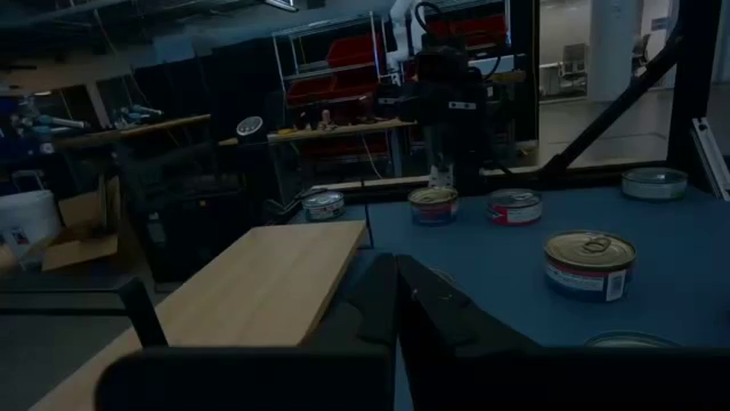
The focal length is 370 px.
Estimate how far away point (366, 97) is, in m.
3.20
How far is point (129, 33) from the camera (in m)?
4.04
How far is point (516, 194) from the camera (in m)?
0.60
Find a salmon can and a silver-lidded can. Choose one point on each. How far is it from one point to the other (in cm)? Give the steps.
Salmon can: pixel (435, 200), depth ≈ 61.3 cm
Silver-lidded can: pixel (655, 183), depth ≈ 57.3 cm
Offset in the image plane ≈ 34.0 cm
Depth offset = 61.3 − 57.3 = 4.0 cm
Straight-line distance = √(offset in the image plane² + depth offset²) = √(34.0² + 4.0²) = 34.2 cm
